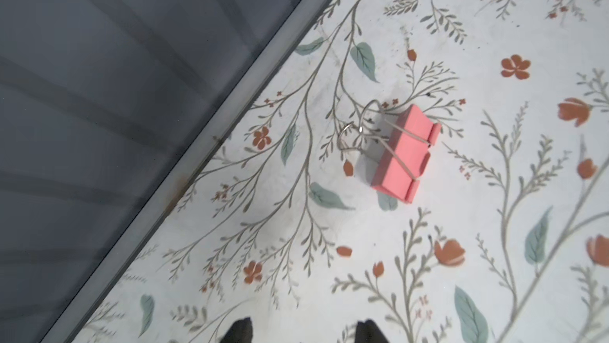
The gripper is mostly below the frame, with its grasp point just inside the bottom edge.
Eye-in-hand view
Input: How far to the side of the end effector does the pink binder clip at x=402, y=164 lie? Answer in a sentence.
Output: I need to move sideways to line up with the pink binder clip at x=402, y=164, and the move is 2.2 in to the right.
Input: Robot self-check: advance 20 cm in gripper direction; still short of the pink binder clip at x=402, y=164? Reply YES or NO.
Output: NO.
